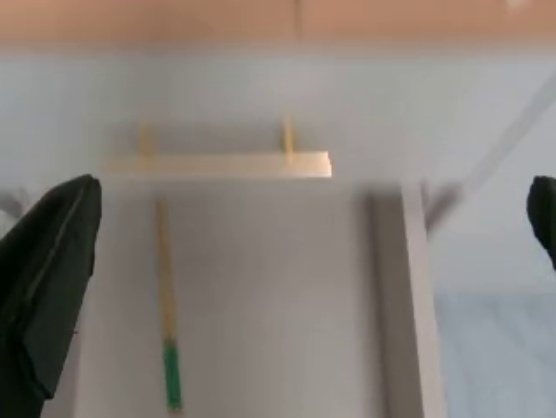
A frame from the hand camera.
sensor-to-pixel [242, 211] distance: 0.647m
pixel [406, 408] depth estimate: 0.541m
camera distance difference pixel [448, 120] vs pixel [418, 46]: 0.078m
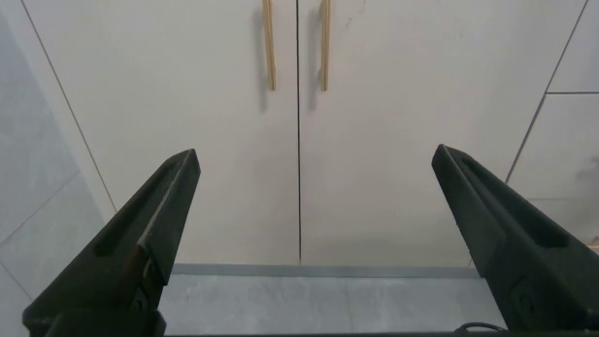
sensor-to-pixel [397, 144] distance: 0.582m
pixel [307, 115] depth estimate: 0.552m
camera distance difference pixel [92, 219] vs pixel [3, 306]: 0.177m
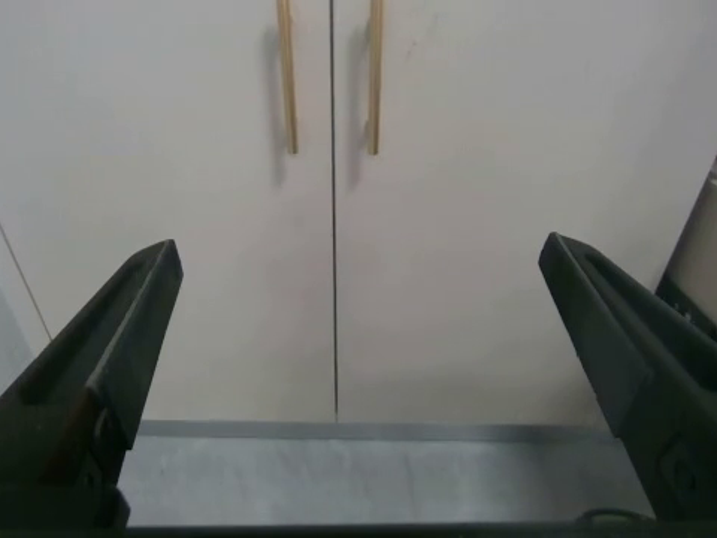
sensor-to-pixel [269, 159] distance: 0.521m
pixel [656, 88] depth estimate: 0.494m
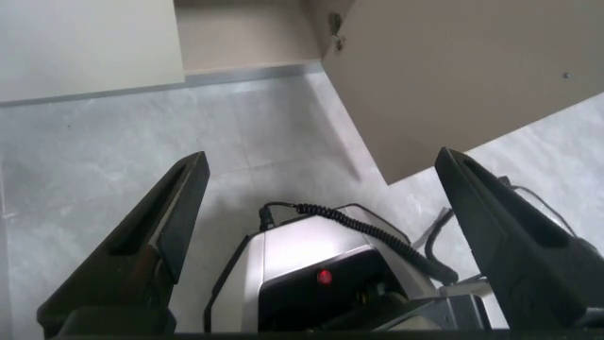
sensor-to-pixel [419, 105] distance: 0.606m
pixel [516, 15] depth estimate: 0.417m
